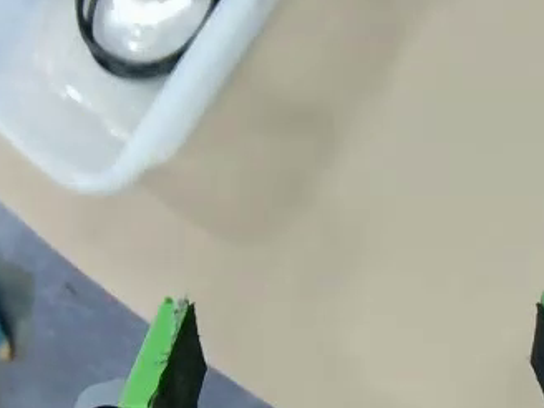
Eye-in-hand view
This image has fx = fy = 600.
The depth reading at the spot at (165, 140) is 43.6 cm.
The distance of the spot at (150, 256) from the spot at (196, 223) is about 5.3 cm.
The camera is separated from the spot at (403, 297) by 45.6 cm.
